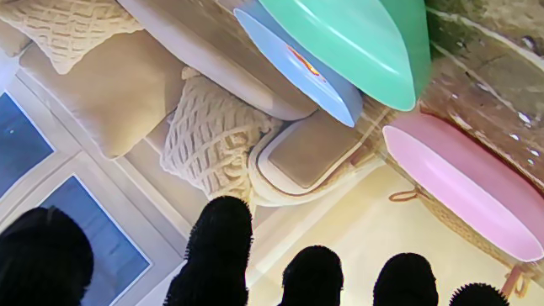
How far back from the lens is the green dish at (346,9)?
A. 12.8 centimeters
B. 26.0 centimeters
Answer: B
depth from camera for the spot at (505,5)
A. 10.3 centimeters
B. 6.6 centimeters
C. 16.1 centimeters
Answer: C
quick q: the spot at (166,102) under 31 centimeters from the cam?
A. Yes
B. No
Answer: B
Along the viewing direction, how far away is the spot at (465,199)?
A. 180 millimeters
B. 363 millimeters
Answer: B
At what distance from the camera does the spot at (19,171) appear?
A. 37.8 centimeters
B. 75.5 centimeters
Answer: B
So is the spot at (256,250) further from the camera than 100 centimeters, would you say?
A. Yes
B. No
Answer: B
